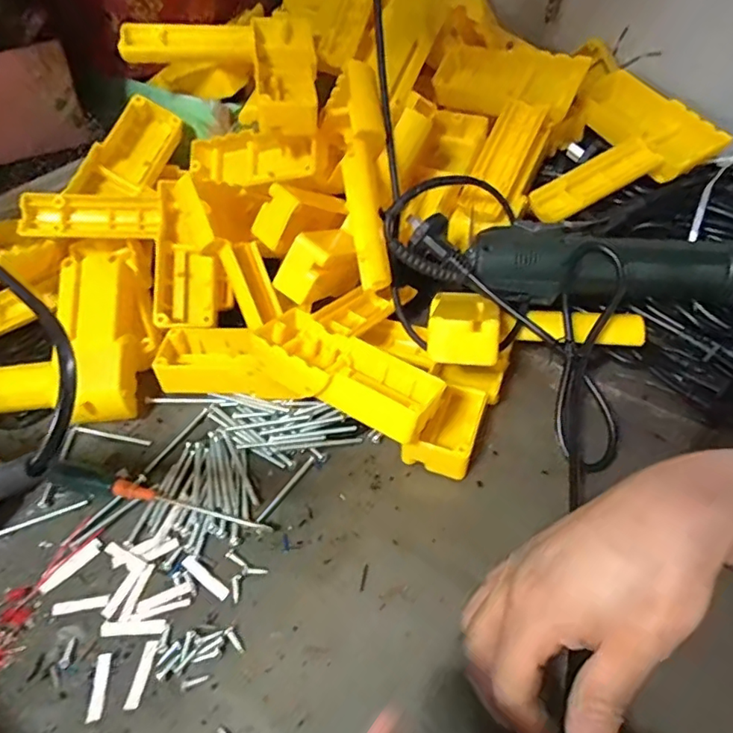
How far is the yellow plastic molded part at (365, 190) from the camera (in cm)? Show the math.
Opposite edges: (359, 61), (369, 291)
Real size across the line of sight ≈ 15.9 cm
Size in pixels = √((369 - 359)² + (291 - 61)²) = 230 px
Focal length ≈ 550 px
Distance = focal length · real size / size in pixels = 550 · 15.9 / 230 = 38.0 cm
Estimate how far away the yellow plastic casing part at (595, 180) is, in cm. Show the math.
Opposite edges: (533, 214), (650, 148)
Real size across the line of sight ≈ 10.1 cm
Size in pixels = √((650 - 533)² + (214 - 148)²) = 134 px
Distance = focal length · real size / size in pixels = 550 · 10.1 / 134 = 41.5 cm
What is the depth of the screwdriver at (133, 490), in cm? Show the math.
Opposite edges: (47, 471), (271, 527)
Real size across the line of sight ≈ 13.9 cm
Size in pixels = √((271 - 47)² + (527 - 471)²) = 231 px
Distance = focal length · real size / size in pixels = 550 · 13.9 / 231 = 33.1 cm
